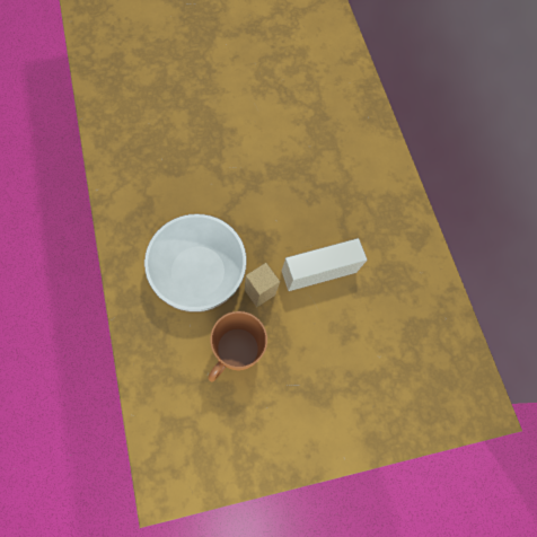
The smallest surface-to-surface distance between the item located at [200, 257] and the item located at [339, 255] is 6.0 centimetres.
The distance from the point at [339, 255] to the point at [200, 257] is 22.3 centimetres.
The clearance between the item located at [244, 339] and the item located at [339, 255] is 8.6 centimetres.
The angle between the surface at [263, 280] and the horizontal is 0 deg.
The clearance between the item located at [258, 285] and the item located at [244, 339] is 3.4 centimetres.
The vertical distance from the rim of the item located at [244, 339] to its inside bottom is 8.7 centimetres.
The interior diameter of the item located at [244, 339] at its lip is 7.4 centimetres.
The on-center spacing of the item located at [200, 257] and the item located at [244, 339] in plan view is 14.2 centimetres.
